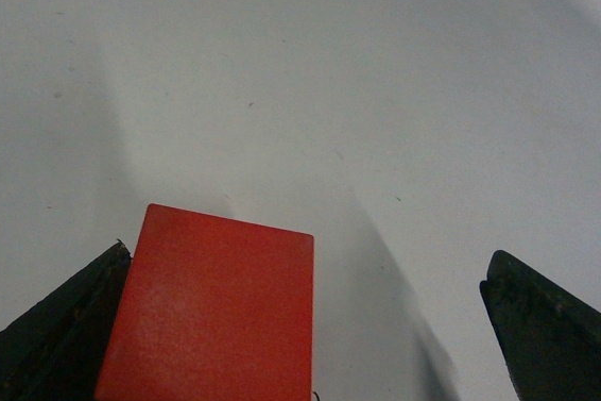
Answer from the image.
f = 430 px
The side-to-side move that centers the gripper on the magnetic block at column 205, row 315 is 2.0 cm to the left.
